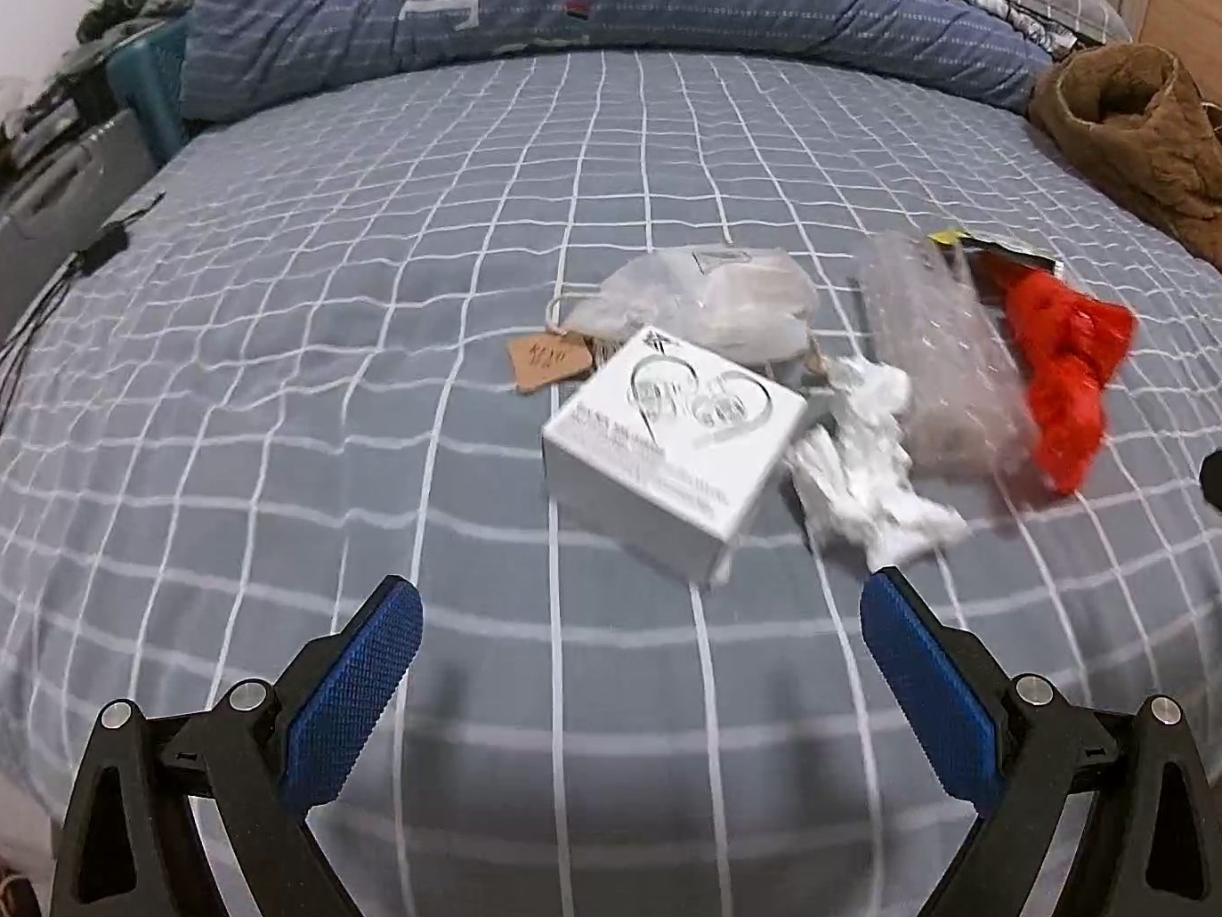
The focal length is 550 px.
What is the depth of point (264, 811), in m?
0.042
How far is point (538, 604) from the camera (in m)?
0.173
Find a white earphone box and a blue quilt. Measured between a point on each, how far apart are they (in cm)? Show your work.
White earphone box: pixel (666, 448), depth ≈ 17.6 cm
Blue quilt: pixel (289, 26), depth ≈ 51.7 cm
Difference in the image plane ≈ 80.5 cm
Depth difference = 51.7 - 17.6 = 34.1 cm
Distance = sqrt(difference in the image plane^2 + depth difference^2) = sqrt(80.5^2 + 34.1^2) = 87.4 cm
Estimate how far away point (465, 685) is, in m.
0.151
